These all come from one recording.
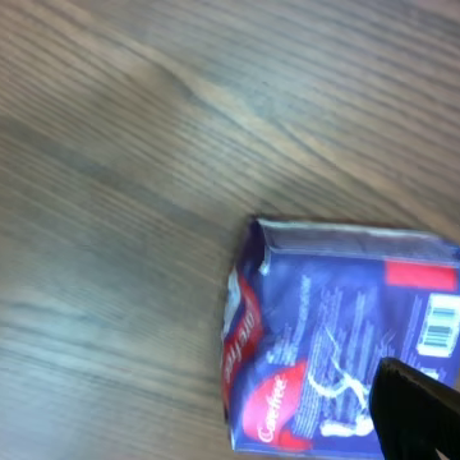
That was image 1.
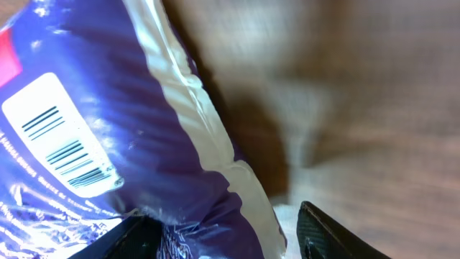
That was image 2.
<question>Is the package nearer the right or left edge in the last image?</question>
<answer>left</answer>
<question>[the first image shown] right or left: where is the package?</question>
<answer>right</answer>
